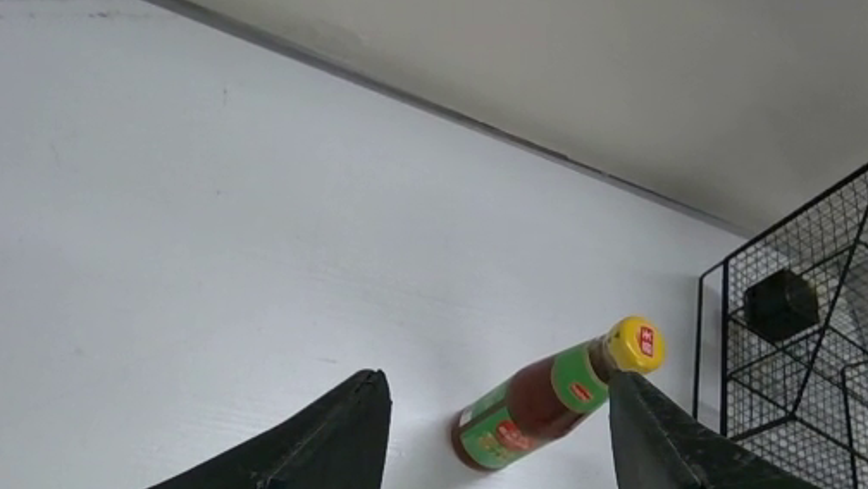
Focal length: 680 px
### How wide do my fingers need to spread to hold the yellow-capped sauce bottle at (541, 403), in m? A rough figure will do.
Best guess: 0.05 meters.

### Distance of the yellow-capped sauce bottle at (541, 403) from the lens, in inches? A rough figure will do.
Depth: 16 inches.

